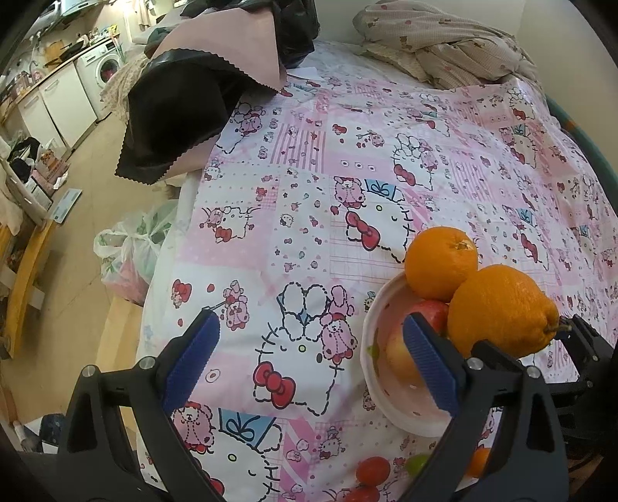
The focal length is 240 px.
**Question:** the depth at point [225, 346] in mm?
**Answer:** 212 millimetres

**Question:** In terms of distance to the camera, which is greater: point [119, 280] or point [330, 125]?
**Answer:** point [119, 280]

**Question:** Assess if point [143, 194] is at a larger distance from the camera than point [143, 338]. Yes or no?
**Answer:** yes

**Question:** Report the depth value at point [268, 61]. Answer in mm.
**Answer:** 331 millimetres

